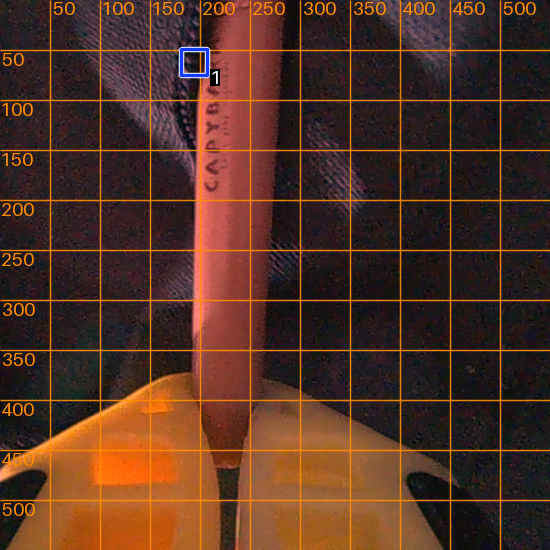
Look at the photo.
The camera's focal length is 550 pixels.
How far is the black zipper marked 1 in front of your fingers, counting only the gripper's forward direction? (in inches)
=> Along the tool axis, the black zipper marked 1 sits beyond the tool tip by 0.3 inches.
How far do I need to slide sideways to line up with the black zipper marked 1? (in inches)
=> The side offset from the fingertips to the black zipper marked 1 works out to 0.2 inches to the left.
